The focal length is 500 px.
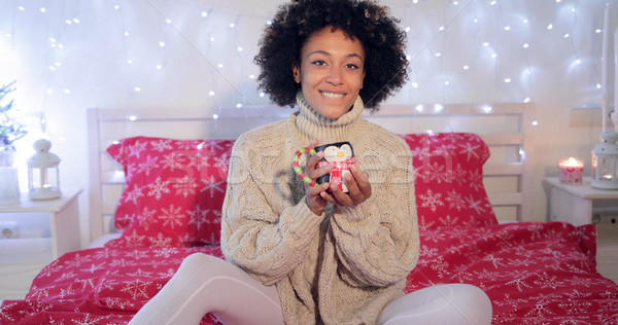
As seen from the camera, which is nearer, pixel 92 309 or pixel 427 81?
pixel 92 309

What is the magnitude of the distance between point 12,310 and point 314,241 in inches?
29.6

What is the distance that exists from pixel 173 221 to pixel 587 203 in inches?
62.6

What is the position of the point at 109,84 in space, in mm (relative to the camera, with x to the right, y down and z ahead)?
(-854, -333, 2146)

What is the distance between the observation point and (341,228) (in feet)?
3.42

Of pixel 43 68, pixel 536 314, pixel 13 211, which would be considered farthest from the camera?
pixel 43 68

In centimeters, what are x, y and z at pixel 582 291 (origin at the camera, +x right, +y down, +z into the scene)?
(75, 35, 137)

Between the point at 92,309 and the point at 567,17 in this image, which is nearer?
the point at 92,309

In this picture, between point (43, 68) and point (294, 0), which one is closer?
point (294, 0)

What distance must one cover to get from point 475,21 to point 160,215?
158 cm

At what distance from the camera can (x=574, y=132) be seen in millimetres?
2318

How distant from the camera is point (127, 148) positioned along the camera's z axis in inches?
79.5

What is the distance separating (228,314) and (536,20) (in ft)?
6.41

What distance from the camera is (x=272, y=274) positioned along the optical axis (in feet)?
3.55

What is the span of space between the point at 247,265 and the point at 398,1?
60.0 inches

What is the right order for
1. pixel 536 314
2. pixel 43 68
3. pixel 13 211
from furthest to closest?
pixel 43 68
pixel 13 211
pixel 536 314

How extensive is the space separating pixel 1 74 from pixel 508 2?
2219 mm

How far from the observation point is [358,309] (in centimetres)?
113

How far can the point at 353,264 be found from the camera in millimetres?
1085

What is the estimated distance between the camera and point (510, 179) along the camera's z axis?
7.54 feet

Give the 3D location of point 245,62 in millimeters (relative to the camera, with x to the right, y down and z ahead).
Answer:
(-272, -431, 2148)

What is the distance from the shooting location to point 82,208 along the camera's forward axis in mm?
2225

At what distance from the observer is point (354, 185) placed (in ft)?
3.13
